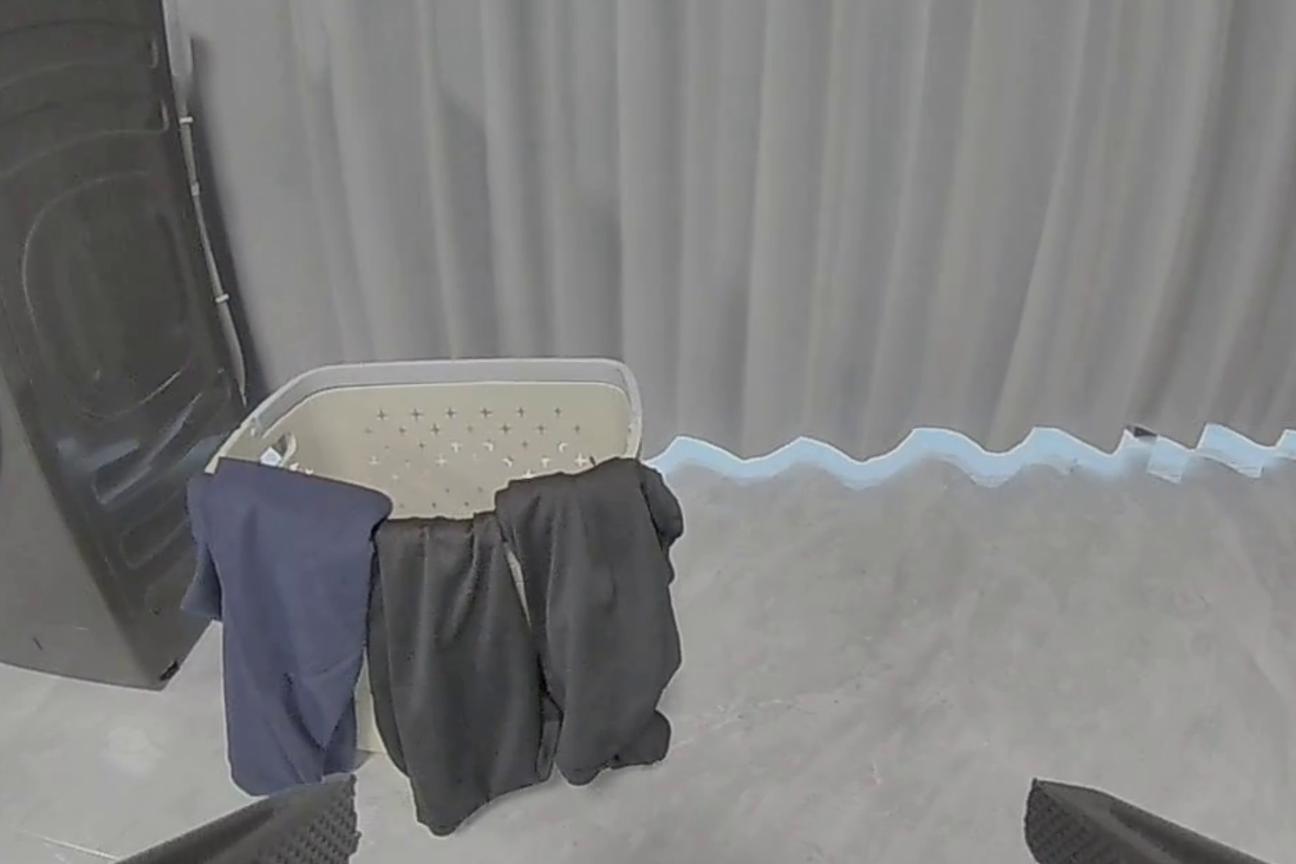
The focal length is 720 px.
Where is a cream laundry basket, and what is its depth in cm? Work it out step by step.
Pixel: (435, 440)
Edges: (223, 444), (640, 434)
Size in the image = √((640 - 223)² + (444 - 434)²) = 417 px
Physical size ≈ 42.0 cm
Distance = focal length · physical size / size in the image = 720 · 42.0 / 417 = 72.5 cm
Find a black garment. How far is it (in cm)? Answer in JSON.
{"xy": [453, 669], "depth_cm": 56.0}
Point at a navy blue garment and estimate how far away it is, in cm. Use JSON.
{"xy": [287, 542], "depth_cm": 52.4}
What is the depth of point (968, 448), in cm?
129.5
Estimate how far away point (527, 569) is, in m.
0.543
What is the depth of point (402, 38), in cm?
94.1
